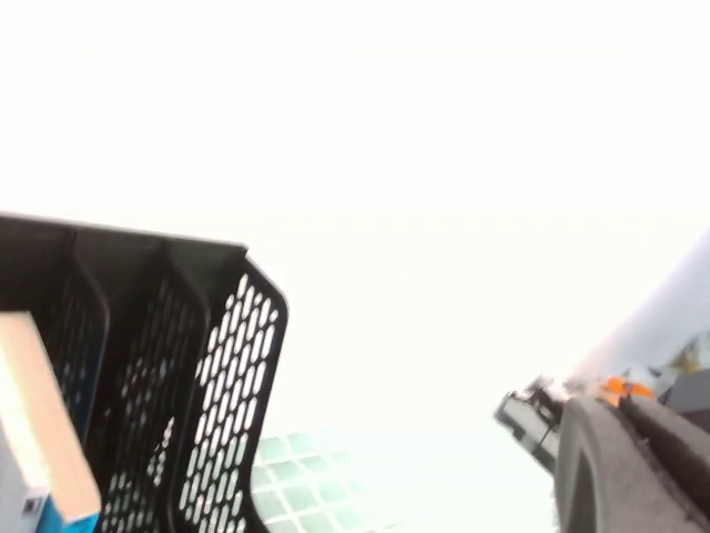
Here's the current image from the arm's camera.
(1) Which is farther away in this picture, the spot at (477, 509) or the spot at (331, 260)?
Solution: Of the spot at (477, 509) and the spot at (331, 260), the camera is farther from the spot at (477, 509).
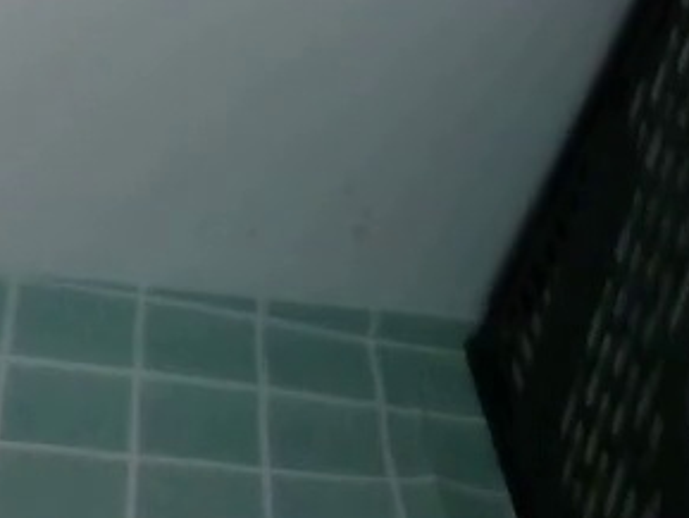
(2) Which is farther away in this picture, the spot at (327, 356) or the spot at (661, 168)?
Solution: Of the spot at (327, 356) and the spot at (661, 168), the camera is farther from the spot at (327, 356).
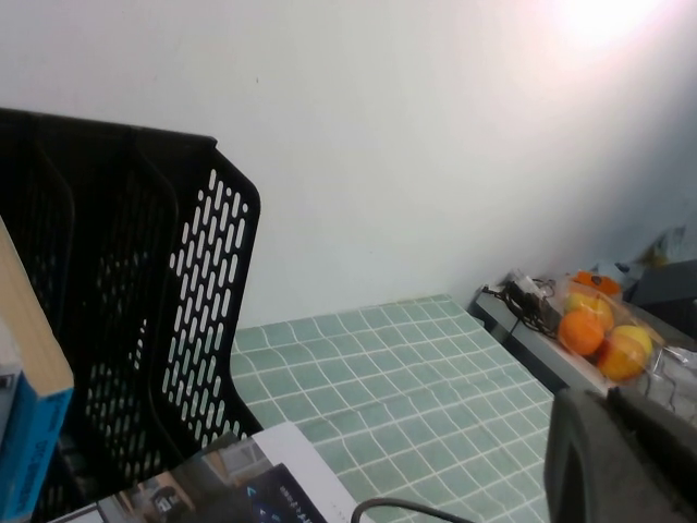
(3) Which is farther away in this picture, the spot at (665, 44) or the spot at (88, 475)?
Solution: Of the spot at (665, 44) and the spot at (88, 475), the camera is farther from the spot at (665, 44).
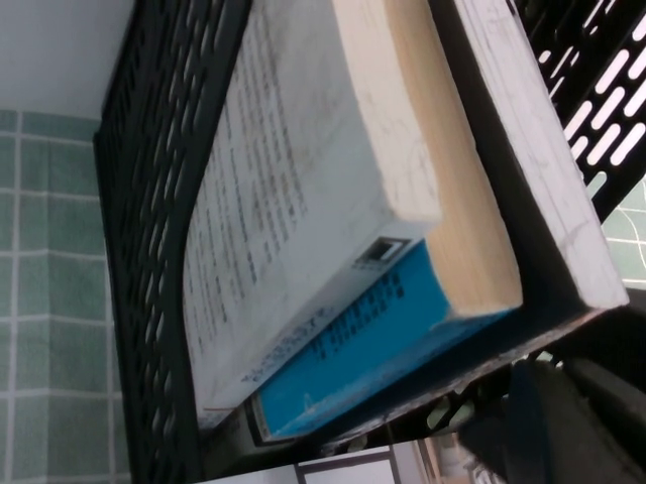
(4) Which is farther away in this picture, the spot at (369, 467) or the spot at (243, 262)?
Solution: Of the spot at (369, 467) and the spot at (243, 262), the camera is farther from the spot at (369, 467).
